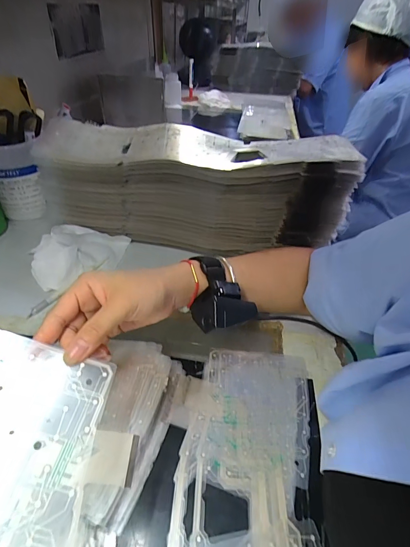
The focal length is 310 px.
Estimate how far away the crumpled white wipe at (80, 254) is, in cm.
47.9
